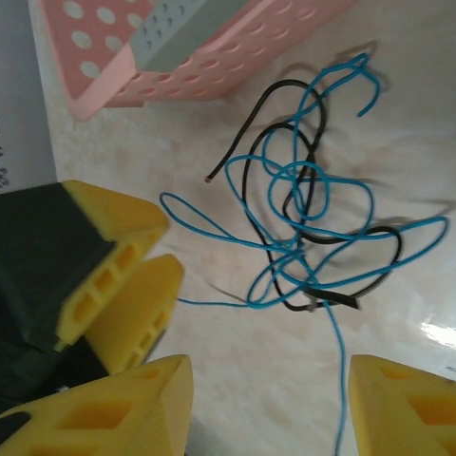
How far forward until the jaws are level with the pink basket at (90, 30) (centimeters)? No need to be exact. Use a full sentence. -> Looking down the gripper's axis, the fingertips are behind the pink basket at (90, 30) by 14 cm.
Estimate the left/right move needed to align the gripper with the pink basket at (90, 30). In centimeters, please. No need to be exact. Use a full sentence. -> The off-center distance of the pink basket at (90, 30) from the gripper centerline is 9 cm left.
